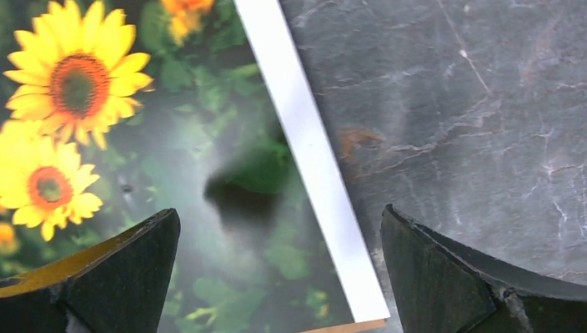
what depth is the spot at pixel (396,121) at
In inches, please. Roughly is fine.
6 inches
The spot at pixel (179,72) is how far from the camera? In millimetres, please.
159 millimetres
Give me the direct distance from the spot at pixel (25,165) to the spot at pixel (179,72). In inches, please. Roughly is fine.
4 inches
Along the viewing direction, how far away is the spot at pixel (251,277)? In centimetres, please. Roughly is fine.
18 centimetres
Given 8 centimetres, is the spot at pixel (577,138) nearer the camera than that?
no
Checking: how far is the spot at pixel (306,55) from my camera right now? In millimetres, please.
152 millimetres
